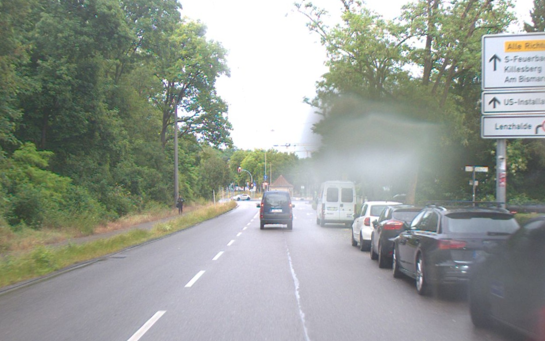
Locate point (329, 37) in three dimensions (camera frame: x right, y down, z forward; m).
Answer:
(2.49, -5.48, 33.08)

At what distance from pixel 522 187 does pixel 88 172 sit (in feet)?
98.9

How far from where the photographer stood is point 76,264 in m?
18.4

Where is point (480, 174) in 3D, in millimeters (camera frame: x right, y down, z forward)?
(10510, 163, 38119)

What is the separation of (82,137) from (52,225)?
11223 mm

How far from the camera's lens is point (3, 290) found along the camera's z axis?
13293 millimetres

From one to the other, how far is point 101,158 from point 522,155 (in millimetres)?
24083

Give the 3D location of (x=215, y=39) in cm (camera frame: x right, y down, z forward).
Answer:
(-557, -1225, 7514)

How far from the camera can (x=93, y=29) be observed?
42133 millimetres

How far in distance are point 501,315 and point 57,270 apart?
11109 mm

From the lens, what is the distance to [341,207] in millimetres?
41868

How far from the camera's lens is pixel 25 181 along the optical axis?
3605cm

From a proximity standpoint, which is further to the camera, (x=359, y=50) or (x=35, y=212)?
(x=35, y=212)

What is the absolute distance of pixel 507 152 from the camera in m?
36.5

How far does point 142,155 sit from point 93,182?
21873 millimetres

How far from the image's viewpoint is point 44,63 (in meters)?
42.9

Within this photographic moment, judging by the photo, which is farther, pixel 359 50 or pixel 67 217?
pixel 67 217

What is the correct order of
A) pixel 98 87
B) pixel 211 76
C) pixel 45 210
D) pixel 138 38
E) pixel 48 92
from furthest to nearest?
pixel 211 76 > pixel 138 38 > pixel 98 87 > pixel 48 92 > pixel 45 210

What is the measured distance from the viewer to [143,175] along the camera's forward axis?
63.6 m

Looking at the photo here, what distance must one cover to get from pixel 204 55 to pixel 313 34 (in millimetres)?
37565

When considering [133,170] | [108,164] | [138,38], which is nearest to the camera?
[138,38]

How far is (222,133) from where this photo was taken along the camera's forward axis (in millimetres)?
78890
